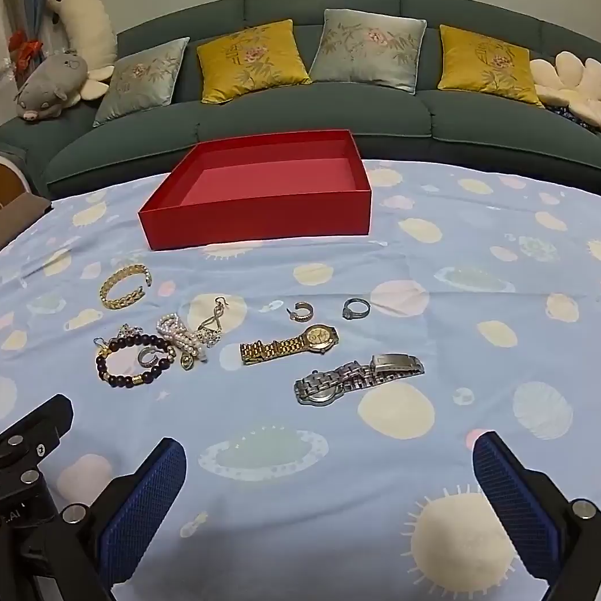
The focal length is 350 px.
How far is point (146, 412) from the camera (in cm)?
21.5
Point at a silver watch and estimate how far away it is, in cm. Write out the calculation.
Location: (318, 390)
Opposite edges: (295, 395), (417, 358)
Size in the image = √((417 − 295)² + (395 − 358)²) = 127 px
Physical size ≈ 8.7 cm
Depth = focal length × physical size ÷ size in the image = 350 × 8.7 ÷ 127 = 24.0 cm
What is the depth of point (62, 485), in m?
0.171
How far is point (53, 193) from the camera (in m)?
1.002
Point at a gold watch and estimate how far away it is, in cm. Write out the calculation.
Location: (318, 338)
Opposite edges: (240, 351), (338, 335)
Size in the image = √((338 − 240)² + (351 − 335)²) = 99 px
Physical size ≈ 7.1 cm
Depth = focal length × physical size ÷ size in the image = 350 × 7.1 ÷ 99 = 25.1 cm
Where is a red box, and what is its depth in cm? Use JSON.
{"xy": [302, 183], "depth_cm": 44.3}
